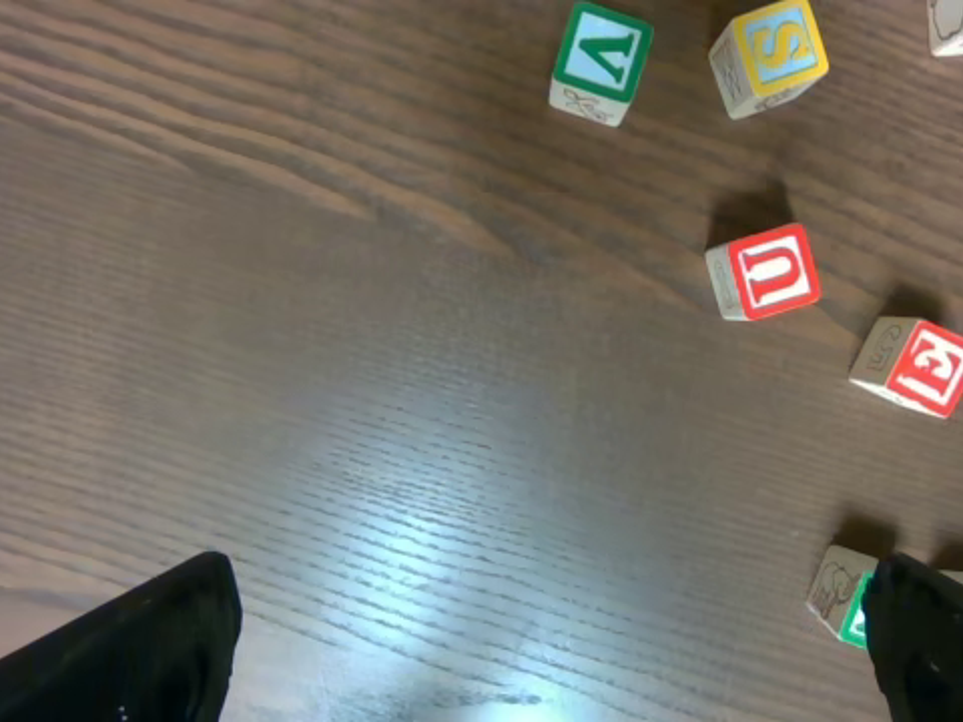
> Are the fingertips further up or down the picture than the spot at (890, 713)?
In the picture, the fingertips appear further up.
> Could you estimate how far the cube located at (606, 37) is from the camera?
It's roughly 0.232 m from the lens.
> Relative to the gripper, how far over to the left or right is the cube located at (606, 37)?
Maybe 0.022 m right.
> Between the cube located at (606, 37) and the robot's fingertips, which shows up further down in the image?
In the image, the robot's fingertips appear further down.
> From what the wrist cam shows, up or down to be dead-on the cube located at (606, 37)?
Up, as the camera sees it.
